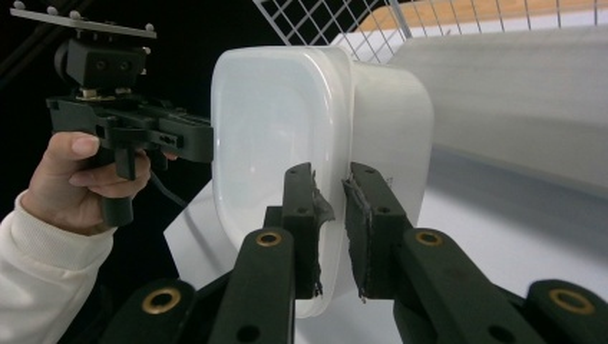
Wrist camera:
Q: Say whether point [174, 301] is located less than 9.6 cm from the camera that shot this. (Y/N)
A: Y
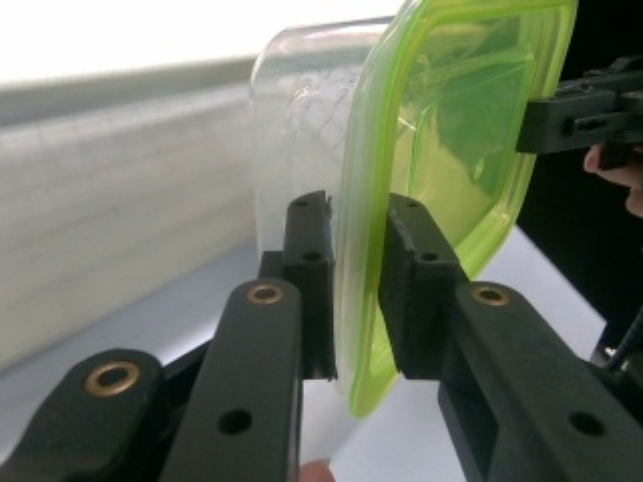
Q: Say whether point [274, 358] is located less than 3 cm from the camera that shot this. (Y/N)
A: N
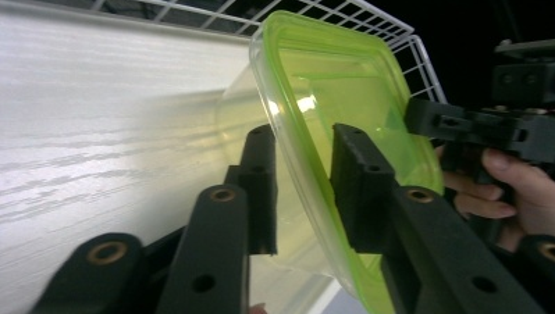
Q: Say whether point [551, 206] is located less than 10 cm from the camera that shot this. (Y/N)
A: N
